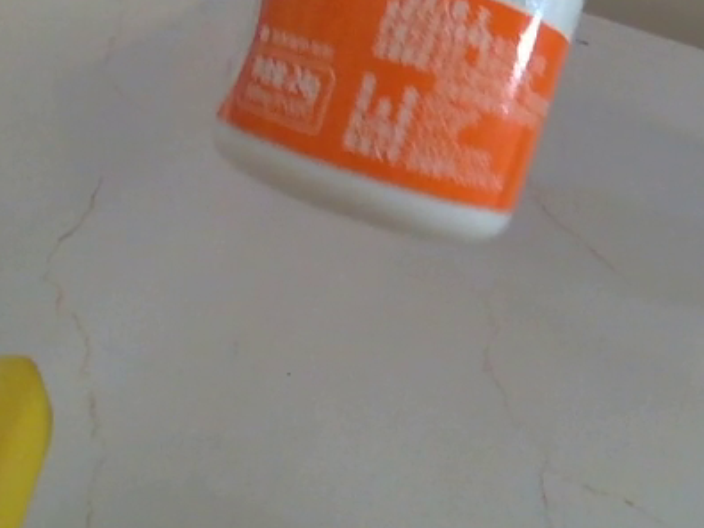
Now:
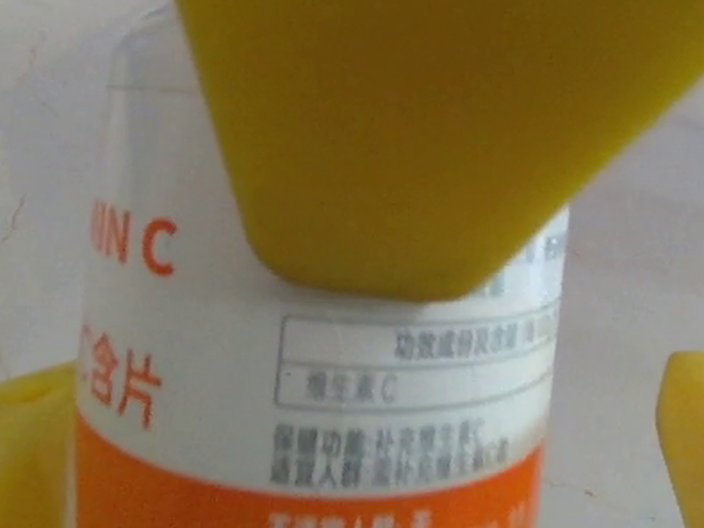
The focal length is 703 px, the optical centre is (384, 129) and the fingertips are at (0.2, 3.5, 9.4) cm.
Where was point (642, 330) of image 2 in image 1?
[682, 356]
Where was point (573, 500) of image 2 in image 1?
[613, 505]
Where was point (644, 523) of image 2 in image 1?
out of view
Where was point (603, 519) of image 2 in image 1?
out of view
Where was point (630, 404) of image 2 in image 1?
[670, 420]
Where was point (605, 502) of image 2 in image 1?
[644, 513]
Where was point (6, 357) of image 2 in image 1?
[84, 320]
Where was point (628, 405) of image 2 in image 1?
[668, 421]
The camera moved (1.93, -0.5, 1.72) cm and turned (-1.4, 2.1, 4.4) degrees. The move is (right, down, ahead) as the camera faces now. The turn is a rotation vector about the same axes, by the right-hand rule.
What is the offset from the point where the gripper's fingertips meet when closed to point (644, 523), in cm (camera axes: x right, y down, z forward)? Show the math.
In image 1: out of view, so can't triangulate
Depth by eye ≈ 25.3 cm
Right of the camera ≈ 9.5 cm
Down from the camera ≈ 14.4 cm
From the fingertips = (right, down, depth) - fingertips = (9.5, 14.4, 25.3) - (0.2, 3.5, 9.4) = (9.3, 10.9, 15.9) cm
Between the fingers? no
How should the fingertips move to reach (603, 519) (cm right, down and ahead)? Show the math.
In image 1: out of view, so can't triangulate
Depth by eye ≈ 25.3 cm
Right of the camera ≈ 8.0 cm
Down from the camera ≈ 14.2 cm
From the fingertips = (right, down, depth) - fingertips = (8.0, 14.2, 25.3) - (0.2, 3.5, 9.4) = (7.8, 10.7, 15.9) cm
Between the fingers? no
